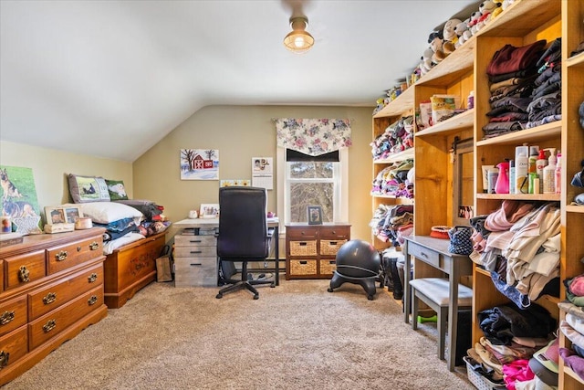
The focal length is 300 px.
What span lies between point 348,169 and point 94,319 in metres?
3.34

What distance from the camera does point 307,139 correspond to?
422 cm

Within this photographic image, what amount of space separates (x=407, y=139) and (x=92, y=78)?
2.75 metres

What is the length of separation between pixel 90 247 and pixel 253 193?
1.49 metres

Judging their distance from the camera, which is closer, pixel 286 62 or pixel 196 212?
pixel 286 62

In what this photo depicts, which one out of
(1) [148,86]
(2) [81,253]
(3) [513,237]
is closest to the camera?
(3) [513,237]

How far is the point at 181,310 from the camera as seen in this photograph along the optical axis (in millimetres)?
2822

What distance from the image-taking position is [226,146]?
13.9 feet

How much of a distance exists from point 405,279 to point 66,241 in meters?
2.72

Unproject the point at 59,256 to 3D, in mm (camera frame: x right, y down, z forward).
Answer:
(-1685, 444, 2195)

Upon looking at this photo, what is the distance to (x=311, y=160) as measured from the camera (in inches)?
170

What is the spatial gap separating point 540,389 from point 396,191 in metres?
2.06

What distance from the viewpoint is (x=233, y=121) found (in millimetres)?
4230

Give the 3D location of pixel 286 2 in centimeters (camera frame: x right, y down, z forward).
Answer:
(-3, -121, 190)

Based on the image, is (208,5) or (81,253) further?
(81,253)

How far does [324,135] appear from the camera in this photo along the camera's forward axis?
167 inches

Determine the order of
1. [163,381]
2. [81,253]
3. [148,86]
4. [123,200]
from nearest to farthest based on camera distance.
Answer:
[163,381] → [81,253] → [148,86] → [123,200]

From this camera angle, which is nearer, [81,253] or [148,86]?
[81,253]

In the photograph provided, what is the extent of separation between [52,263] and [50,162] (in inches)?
46.8

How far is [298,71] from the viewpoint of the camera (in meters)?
3.04

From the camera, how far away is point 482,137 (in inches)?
70.5

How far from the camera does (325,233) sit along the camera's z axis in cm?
378

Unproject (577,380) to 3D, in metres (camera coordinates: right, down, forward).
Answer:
(1.14, 0.74, 1.21)
